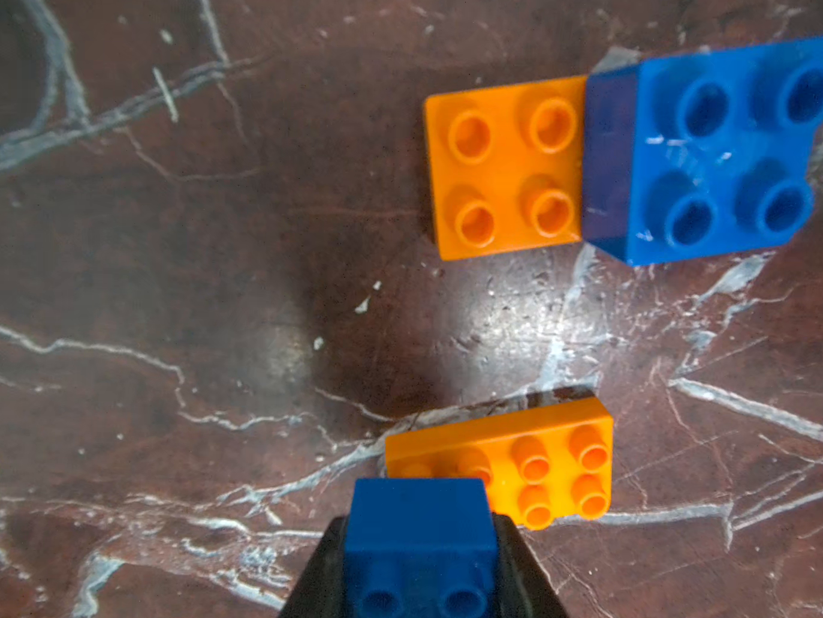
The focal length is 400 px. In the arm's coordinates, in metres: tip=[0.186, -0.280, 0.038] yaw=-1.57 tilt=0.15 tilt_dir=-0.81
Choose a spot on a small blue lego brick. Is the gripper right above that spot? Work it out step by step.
Small blue lego brick: pixel (419, 568)
Going straight down, the gripper lands at: (417, 531)
Error right in the image ≈ -0.001 m
Error up in the image ≈ 0.006 m (measured in the arm's xy plane; from this camera angle, the point appears below the landing spot)
Image right, in the arm's axes = (cos(yaw), sin(yaw)) = (cos(-1.57), sin(-1.57)) = (0.001, -1.000)
Image up, in the arm's axes = (-sin(yaw), cos(yaw)) = (1.000, 0.001)
Move = error right × image right + error up × image up = -0.001 × (0.001, -1.000) + 0.006 × (1.000, 0.001) = (0.006, 0.001) m
Goal = tip + move = (0.186, -0.280) + (0.006, 0.001) = (0.192, -0.279) m
Length of the move = √(0.006² + 0.001²) = 0.006 m
Lined up (within 0.02 m)? 0.006 < 0.02, so yes
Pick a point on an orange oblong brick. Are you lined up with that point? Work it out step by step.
Orange oblong brick: pixel (535, 462)
Going straight down, the gripper lands at: (417, 531)
Error right in the image ≈ 0.034 m
Error up in the image ≈ 0.004 m
Image right, in the arm's axes = (cos(yaw), sin(yaw)) = (cos(-1.57), sin(-1.57)) = (0.001, -1.000)
Image up, in the arm's axes = (-sin(yaw), cos(yaw)) = (1.000, 0.001)
Move = error right × image right + error up × image up = 0.034 × (0.001, -1.000) + 0.004 × (1.000, 0.001) = (0.004, -0.034) m
Goal = tip + move = (0.186, -0.280) + (0.004, -0.034) = (0.190, -0.314) m
Length of the move = √(0.004² + (-0.034)²) = 0.034 m
Lined up (within 0.02 m)? 0.034 ≥ 0.02, so no
